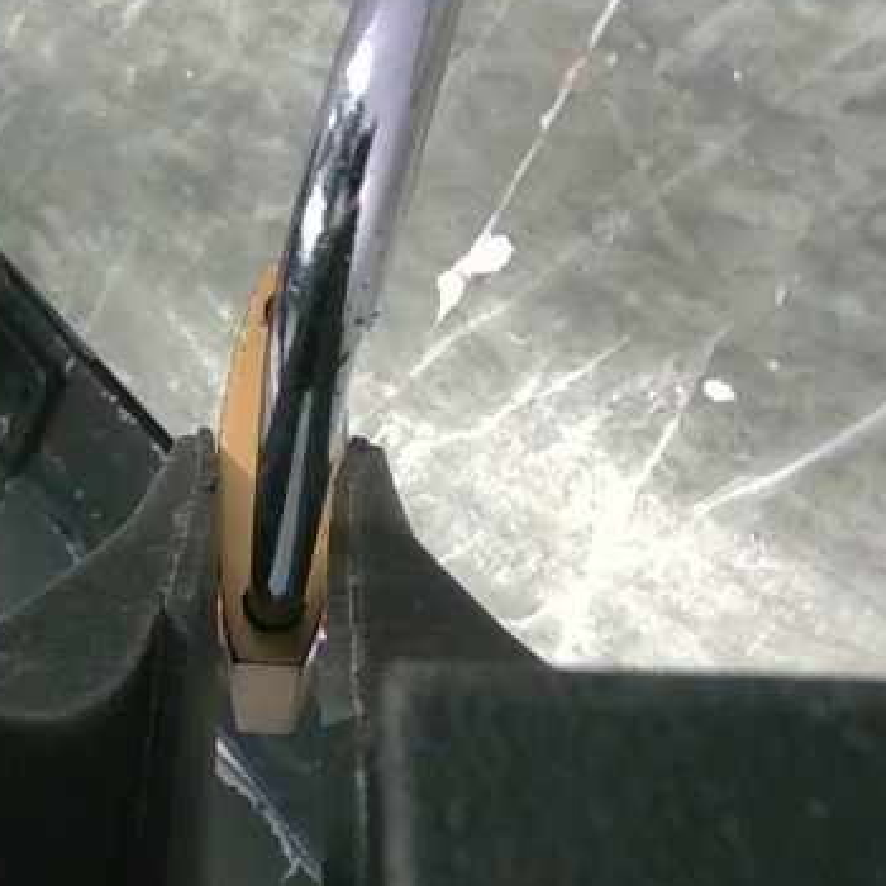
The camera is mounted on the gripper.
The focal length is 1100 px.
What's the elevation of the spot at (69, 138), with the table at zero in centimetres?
0.0
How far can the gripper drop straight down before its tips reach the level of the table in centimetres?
17.1
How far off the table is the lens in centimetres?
28.3
